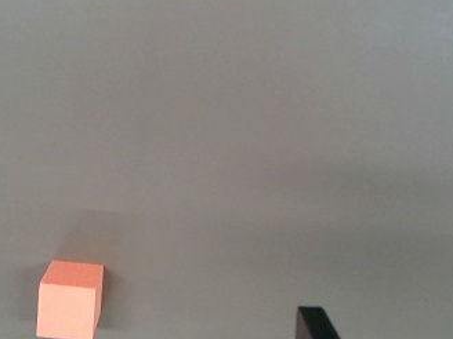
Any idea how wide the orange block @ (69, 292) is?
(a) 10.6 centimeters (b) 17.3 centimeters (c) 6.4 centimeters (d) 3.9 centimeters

c

